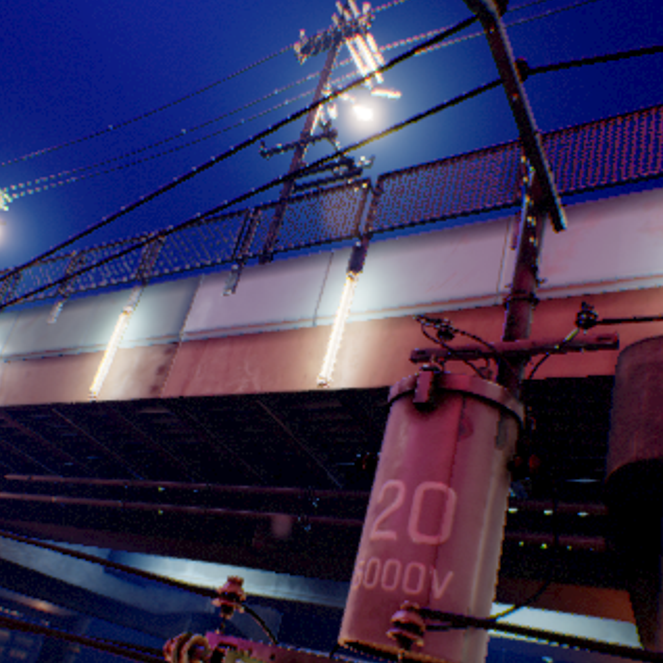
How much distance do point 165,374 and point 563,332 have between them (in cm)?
657

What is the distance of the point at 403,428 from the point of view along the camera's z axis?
3.94 metres

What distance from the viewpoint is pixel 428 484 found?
363cm

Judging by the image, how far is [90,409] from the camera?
13.5 m

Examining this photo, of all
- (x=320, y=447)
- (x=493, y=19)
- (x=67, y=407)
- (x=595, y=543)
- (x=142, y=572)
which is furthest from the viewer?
(x=67, y=407)

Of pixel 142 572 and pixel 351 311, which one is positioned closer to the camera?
pixel 142 572

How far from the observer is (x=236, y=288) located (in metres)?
11.7

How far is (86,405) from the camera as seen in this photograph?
40.5ft

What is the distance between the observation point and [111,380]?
12139mm

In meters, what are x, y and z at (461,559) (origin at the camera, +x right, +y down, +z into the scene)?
(0.69, 1.22, 3.43)

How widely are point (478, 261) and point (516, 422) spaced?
5539mm

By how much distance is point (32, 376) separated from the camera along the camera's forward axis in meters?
13.6

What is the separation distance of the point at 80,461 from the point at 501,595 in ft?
33.1

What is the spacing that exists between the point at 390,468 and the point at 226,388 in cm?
693

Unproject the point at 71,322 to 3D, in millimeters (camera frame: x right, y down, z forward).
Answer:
(-5473, -120, 13935)

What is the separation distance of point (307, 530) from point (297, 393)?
3.80 metres

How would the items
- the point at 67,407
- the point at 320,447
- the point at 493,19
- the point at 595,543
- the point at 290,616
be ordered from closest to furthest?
the point at 493,19 → the point at 595,543 → the point at 320,447 → the point at 67,407 → the point at 290,616

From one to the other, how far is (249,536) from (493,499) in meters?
10.1

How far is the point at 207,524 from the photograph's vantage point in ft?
44.6

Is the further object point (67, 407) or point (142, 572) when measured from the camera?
point (67, 407)

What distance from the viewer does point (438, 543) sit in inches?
136

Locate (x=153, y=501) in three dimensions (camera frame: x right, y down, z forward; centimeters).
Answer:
(-414, 397, 1479)

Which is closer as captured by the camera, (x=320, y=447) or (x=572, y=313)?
(x=572, y=313)
